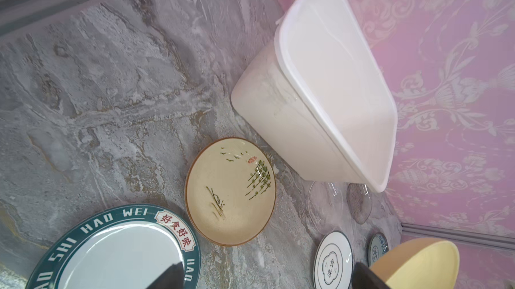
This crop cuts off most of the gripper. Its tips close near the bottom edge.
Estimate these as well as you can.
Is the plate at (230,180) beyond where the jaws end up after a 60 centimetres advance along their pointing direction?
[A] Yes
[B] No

B

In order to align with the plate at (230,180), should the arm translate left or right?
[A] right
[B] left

B

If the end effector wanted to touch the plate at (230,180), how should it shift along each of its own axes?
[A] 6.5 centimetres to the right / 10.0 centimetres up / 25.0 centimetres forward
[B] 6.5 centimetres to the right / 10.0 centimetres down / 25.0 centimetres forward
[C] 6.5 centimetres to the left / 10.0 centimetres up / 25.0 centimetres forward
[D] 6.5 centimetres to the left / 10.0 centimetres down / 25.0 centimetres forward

D

